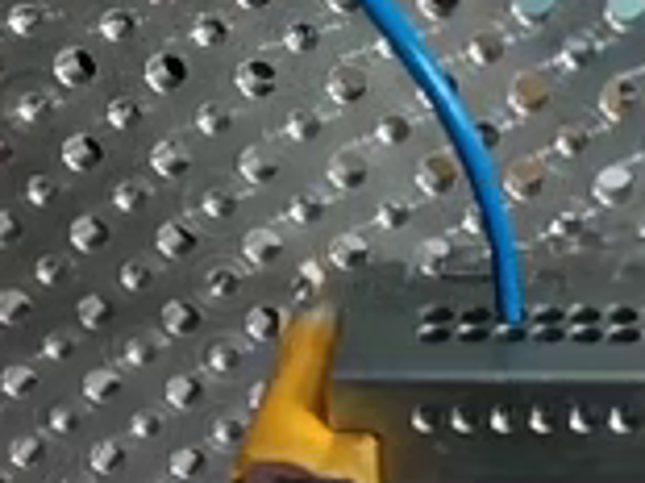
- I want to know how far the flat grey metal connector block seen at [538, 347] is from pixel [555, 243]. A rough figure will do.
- 16 centimetres
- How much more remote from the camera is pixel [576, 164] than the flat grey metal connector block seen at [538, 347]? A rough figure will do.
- 14 centimetres
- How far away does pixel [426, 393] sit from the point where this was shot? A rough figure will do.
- 13 centimetres
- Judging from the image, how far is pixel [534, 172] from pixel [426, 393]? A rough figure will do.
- 16 centimetres
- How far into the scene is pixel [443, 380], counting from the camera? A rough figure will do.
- 13 centimetres
